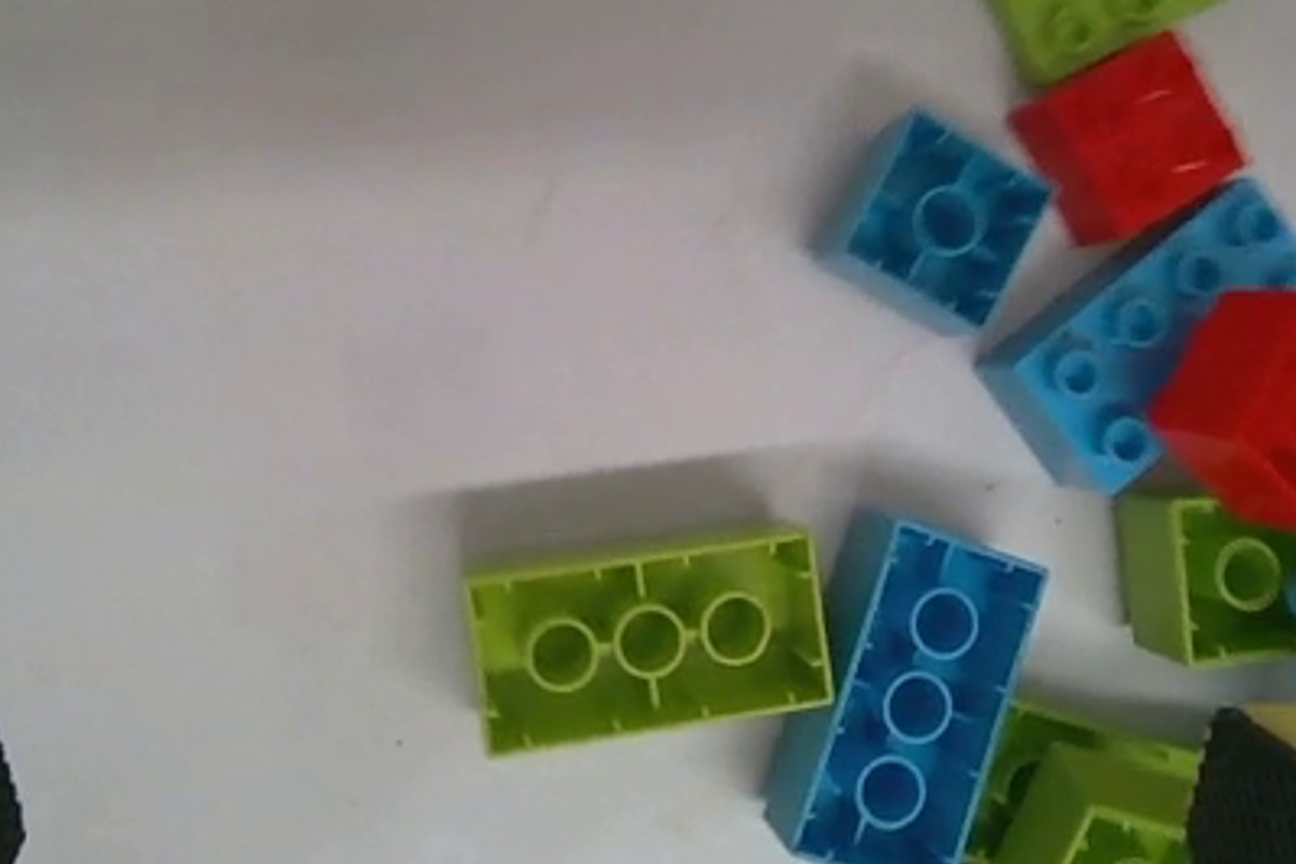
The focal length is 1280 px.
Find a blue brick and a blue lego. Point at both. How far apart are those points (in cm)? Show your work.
Blue brick: at (878, 777), depth: about 23.5 cm
Blue lego: at (937, 219), depth: about 24.5 cm
Offset in the image plane: about 10.5 cm
Depth offset = 24.5 - 23.5 = 1.0 cm
Distance = sqrt(offset in the image plane^2 + depth offset^2) = sqrt(10.5^2 + 1.0^2) = 10.5 cm
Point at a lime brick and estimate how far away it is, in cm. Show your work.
Position in the image: (648, 638)
Opposite edges: (479, 662), (820, 612)
Size in the image = sqrt((820 - 479)^2 + (662 - 612)^2) = 345 px
Real size: about 6.2 cm
Depth = focal length * real size / size in the image = 1280 * 6.2 / 345 = 23.0 cm
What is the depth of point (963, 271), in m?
0.246
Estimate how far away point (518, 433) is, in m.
0.249
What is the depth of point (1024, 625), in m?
0.235
